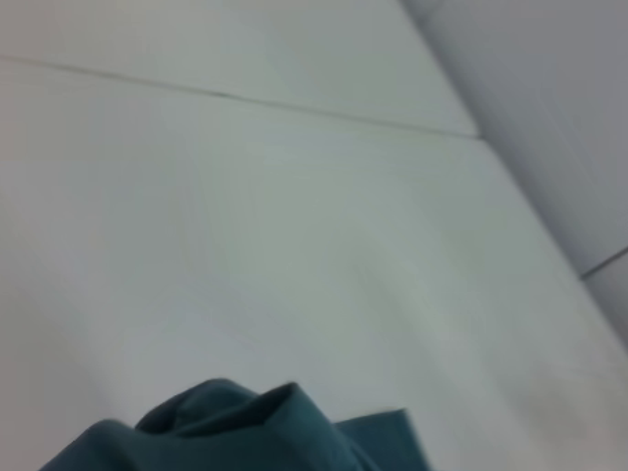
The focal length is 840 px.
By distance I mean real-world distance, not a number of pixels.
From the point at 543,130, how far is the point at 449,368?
481 millimetres

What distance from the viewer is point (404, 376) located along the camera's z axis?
61.2cm

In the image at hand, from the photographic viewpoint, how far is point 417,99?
970 mm

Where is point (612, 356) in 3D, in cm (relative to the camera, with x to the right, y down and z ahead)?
(31.4, 12.8, 91.8)

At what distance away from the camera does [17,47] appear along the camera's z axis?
52.2 cm

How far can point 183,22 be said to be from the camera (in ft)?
2.267

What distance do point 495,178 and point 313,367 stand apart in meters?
0.518

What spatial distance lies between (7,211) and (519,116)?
0.767 metres

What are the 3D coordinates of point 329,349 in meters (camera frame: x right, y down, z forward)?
(0.011, 0.077, 0.568)

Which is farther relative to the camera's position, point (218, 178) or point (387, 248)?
point (387, 248)

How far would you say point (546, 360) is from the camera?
2.610 ft

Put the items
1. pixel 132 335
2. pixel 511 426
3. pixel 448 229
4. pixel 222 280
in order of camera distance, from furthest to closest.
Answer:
pixel 448 229 > pixel 511 426 > pixel 222 280 > pixel 132 335

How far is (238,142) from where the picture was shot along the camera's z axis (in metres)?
0.641

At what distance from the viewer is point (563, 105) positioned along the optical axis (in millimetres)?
1036

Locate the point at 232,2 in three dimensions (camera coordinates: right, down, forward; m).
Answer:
(-0.076, -0.215, 0.777)

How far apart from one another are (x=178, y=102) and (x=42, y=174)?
0.544 ft

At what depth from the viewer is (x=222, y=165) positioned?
0.608 metres

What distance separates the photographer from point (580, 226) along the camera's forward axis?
1.028 m

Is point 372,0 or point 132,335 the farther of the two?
point 372,0

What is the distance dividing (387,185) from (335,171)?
7.5cm

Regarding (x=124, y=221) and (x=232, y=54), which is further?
(x=232, y=54)

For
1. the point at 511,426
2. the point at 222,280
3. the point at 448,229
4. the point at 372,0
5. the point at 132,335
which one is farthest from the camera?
the point at 372,0

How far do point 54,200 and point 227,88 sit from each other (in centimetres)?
24.6
